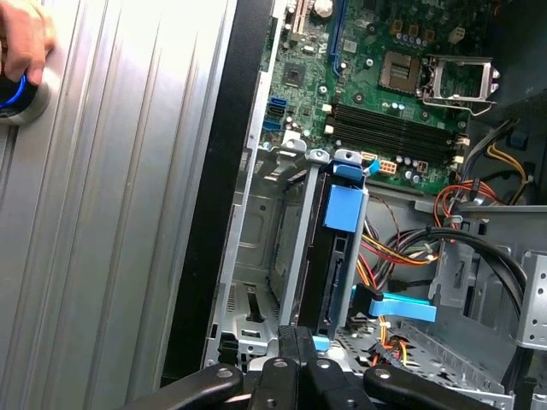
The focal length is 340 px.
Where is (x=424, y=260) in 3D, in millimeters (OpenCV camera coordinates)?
(138, 46, 308)

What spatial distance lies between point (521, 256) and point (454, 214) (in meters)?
0.088

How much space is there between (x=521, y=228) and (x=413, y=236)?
85mm

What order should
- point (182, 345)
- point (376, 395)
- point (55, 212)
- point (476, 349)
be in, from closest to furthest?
point (376, 395) → point (182, 345) → point (476, 349) → point (55, 212)

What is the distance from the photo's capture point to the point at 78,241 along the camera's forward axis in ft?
1.109

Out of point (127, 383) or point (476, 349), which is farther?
point (127, 383)

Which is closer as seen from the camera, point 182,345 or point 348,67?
point 182,345

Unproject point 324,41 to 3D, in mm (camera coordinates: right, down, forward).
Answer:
(52, -173, 345)

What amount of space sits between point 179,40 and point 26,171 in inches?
7.99

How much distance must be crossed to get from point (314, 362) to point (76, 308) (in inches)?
12.12

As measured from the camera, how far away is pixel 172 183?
34.9cm

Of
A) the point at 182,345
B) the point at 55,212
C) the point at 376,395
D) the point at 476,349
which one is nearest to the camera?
the point at 376,395

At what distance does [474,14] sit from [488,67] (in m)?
0.070

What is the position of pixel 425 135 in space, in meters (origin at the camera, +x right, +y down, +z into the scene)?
(0.159, -0.078, 0.353)

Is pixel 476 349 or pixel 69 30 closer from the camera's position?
pixel 476 349

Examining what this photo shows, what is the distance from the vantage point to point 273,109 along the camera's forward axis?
33.5 cm

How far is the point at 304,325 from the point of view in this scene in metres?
0.207

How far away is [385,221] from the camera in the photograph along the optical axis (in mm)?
367

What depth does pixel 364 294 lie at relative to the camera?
0.176 meters

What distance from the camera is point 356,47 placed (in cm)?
34.9

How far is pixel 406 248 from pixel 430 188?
84 millimetres

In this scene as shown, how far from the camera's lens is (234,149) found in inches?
7.13

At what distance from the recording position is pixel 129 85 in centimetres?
34.4
